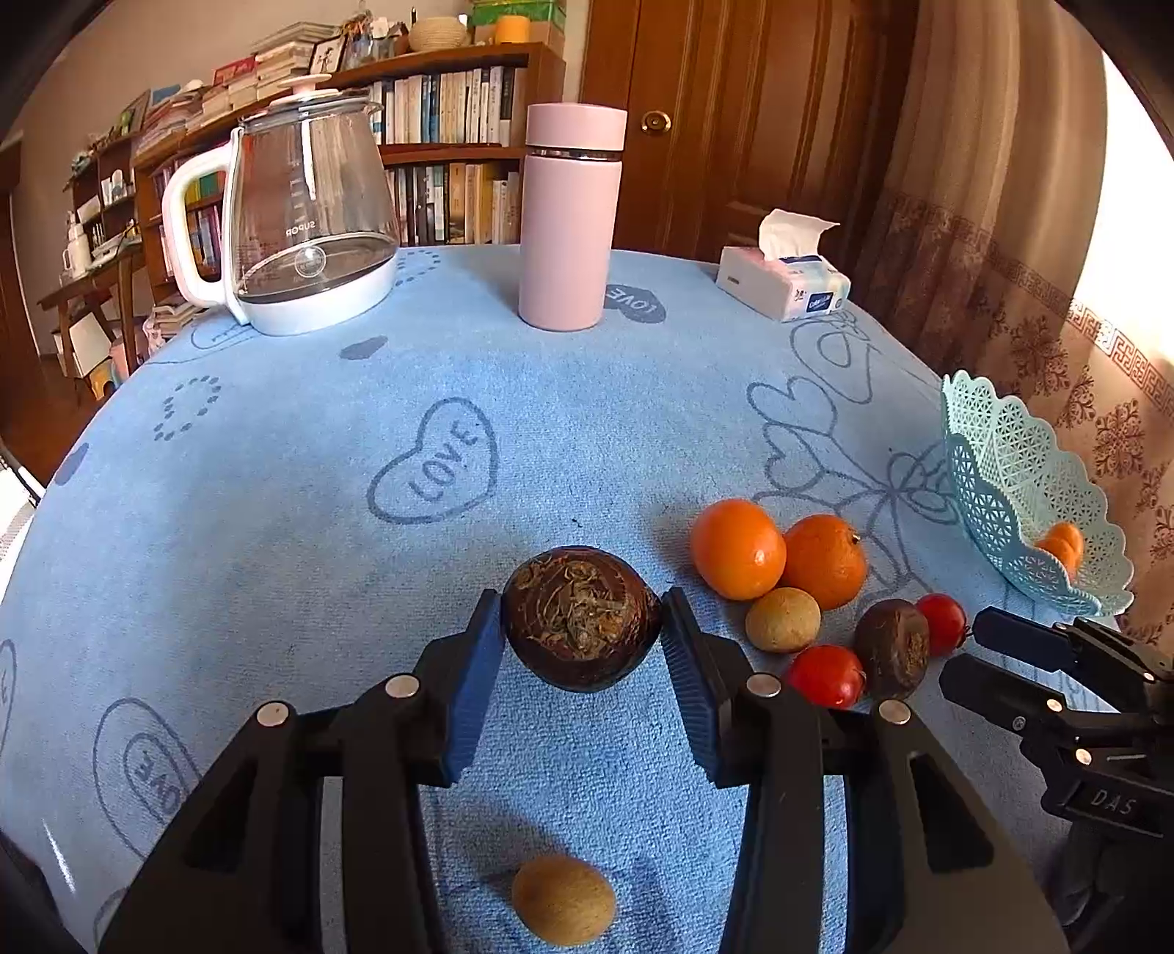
Question: Which is at less depth: the tissue box at pixel <805, 286> or the tan fruit at pixel <784, 621>? Tell me briefly.
Answer: The tan fruit, by the look of it.

Question: Confirm or deny: the dark wrinkled fruit at pixel <580, 617> is wider than 5 cm.
Answer: no

Question: Let me know the depth of the dark wrinkled fruit at pixel <580, 617>. Tell me briefly.
Answer: That's 10.6 cm.

Question: Camera distance of the pink flask? Tell me briefly.
Answer: About 21.4 cm from the camera.

Question: Please determine how far apart the dark wrinkled fruit at pixel <580, 617> and the tan fruit at pixel <784, 621> are. Tell me briefly.
Answer: roughly 8.2 cm

